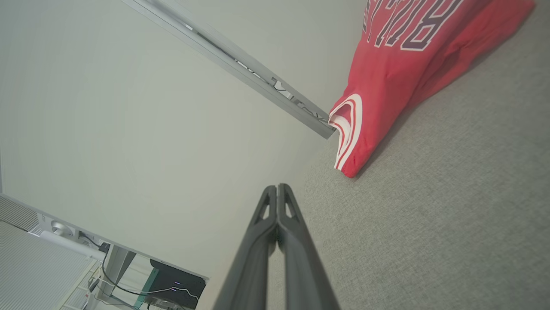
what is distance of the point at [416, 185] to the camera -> 18.8 cm.
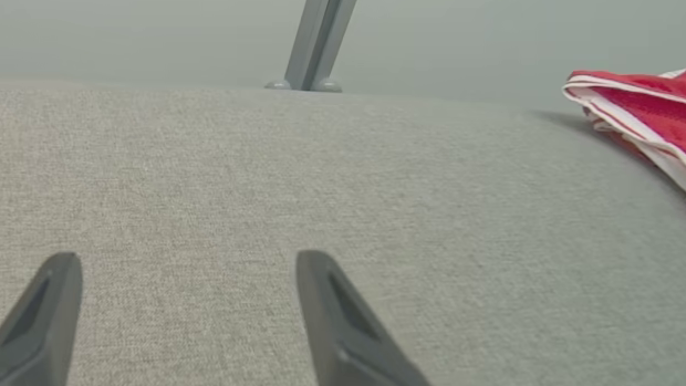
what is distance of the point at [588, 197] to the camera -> 34.1 cm.
